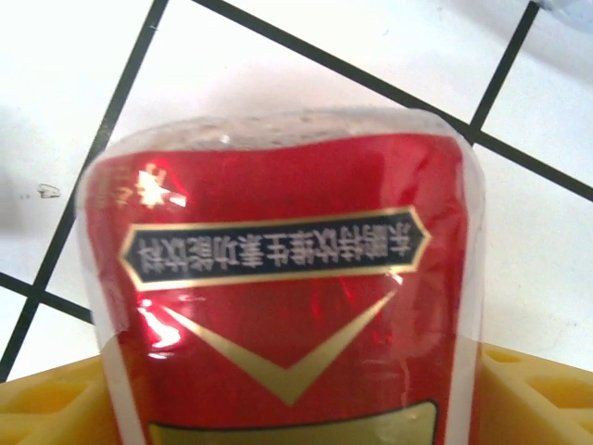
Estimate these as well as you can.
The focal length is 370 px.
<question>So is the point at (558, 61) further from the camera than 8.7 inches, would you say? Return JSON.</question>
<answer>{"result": false}</answer>
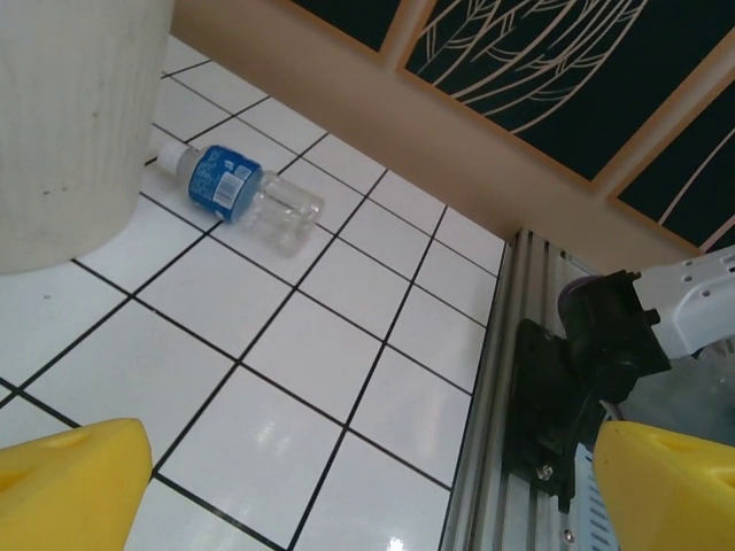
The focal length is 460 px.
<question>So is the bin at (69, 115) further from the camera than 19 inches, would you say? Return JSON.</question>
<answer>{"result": false}</answer>
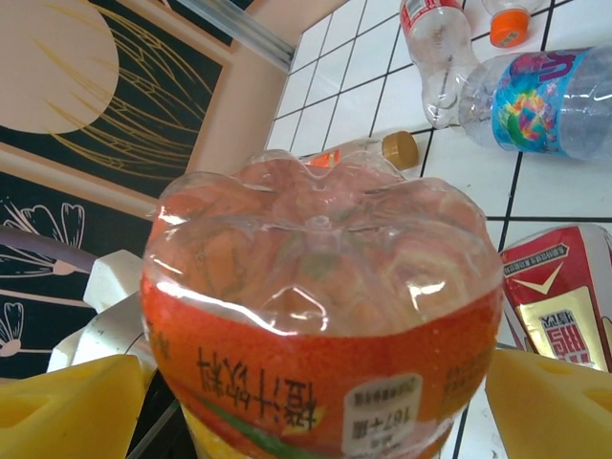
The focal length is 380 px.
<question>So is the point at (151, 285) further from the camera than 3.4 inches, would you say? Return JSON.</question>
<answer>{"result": false}</answer>
